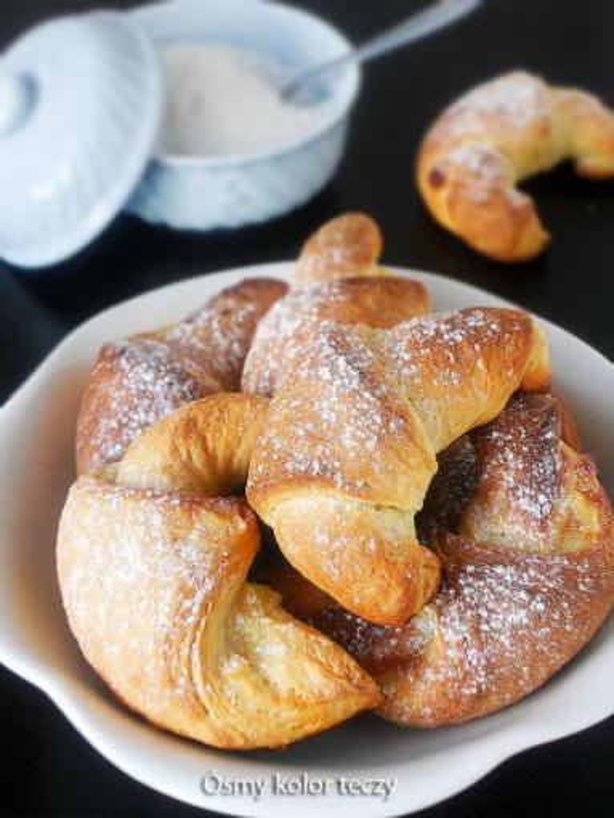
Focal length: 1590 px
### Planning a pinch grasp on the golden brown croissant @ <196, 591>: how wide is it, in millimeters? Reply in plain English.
Side to side, the width of the golden brown croissant @ <196, 591> is about 55 mm.

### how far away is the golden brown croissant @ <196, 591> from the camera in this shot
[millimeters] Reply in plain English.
In this image, the depth of the golden brown croissant @ <196, 591> is roughly 431 mm.

